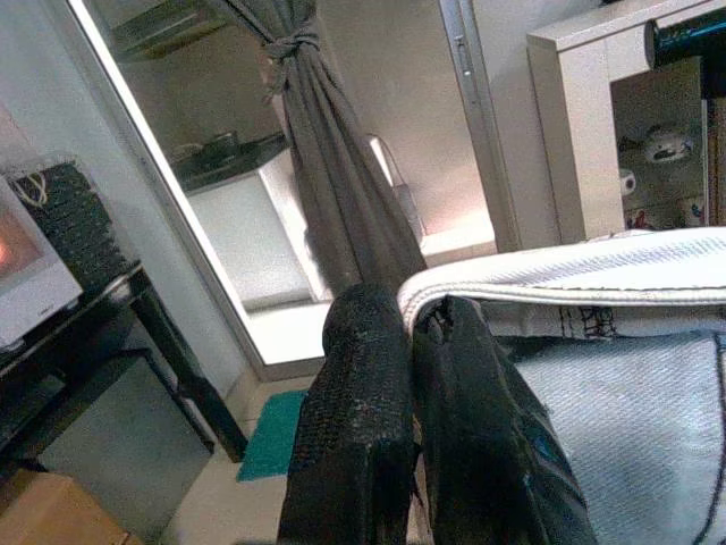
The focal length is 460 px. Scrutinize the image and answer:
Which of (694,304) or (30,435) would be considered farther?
(30,435)

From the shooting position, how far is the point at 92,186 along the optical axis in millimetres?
1057

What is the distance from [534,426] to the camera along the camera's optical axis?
0.204ft

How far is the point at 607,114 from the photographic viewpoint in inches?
27.29

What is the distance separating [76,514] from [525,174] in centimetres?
121.7

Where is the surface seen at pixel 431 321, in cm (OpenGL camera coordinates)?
(1.1, -0.8, -8.2)

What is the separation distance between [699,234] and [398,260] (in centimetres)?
99.6

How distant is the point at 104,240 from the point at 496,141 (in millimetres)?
962

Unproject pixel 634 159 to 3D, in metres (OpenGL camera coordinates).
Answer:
(0.494, 0.215, -0.843)

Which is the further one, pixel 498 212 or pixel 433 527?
pixel 498 212

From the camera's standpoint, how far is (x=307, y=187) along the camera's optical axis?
1069 millimetres

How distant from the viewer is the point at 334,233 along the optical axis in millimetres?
1084

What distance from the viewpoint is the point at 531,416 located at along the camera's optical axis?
6.3cm

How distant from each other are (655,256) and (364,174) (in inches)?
37.70

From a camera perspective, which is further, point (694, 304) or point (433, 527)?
point (694, 304)

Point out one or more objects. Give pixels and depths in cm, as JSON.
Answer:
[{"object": "white hem", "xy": [567, 279], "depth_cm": 9.4}]

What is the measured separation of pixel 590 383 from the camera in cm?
10.0

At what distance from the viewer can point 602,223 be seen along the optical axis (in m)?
0.770
